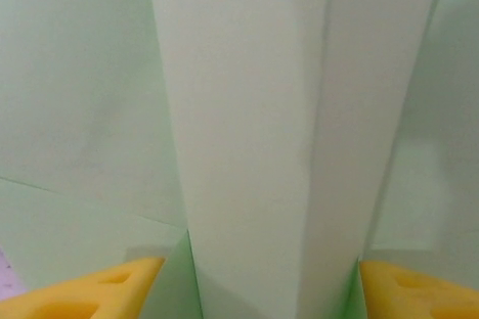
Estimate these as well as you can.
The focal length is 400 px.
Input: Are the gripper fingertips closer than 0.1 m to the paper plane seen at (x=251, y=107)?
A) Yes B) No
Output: A)
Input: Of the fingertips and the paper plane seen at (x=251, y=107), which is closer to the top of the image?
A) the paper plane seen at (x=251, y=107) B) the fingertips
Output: A)
